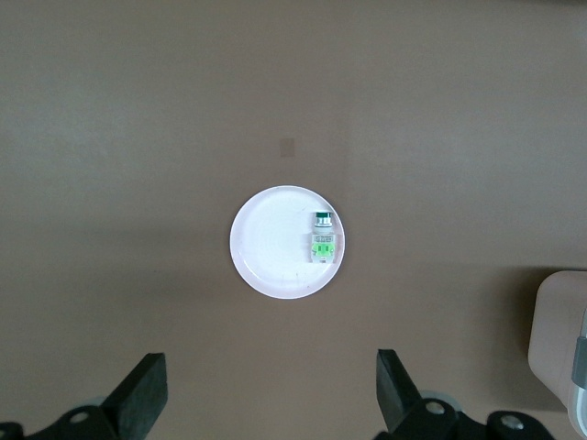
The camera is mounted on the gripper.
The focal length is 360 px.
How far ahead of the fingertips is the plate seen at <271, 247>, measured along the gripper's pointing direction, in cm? 42.2 cm
